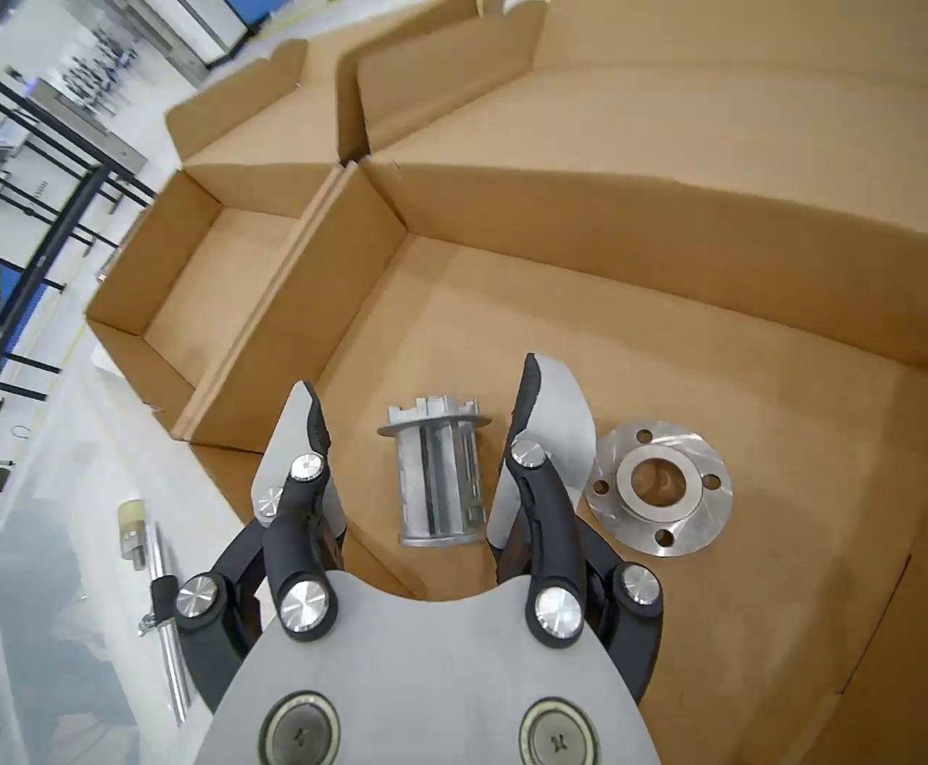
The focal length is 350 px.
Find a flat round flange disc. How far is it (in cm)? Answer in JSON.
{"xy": [660, 490], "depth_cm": 14.7}
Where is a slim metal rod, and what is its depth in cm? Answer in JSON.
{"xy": [166, 631], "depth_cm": 25.5}
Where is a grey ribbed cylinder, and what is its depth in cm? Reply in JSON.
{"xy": [438, 479], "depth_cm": 15.3}
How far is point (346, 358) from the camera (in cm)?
25.9
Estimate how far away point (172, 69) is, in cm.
303.1
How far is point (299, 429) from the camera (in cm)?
10.2
